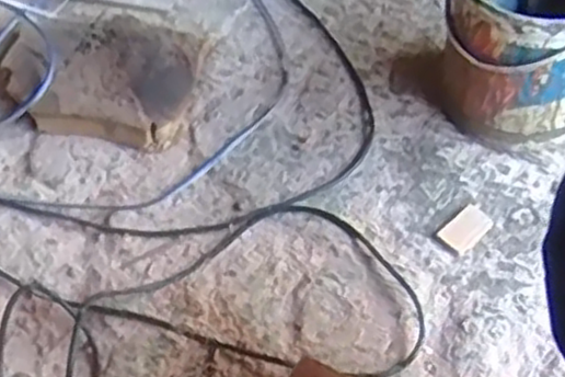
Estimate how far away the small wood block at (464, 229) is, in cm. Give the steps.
Endpoints: (446, 247), (483, 211)
Real span ≈ 5.5 cm
Apparent span = √((483 - 446)² + (247 - 211)²) = 52 px
Focal length ≈ 800 px
Distance from the camera = focal length × real span / apparent span = 800 × 5.5 / 52 = 84.6 cm
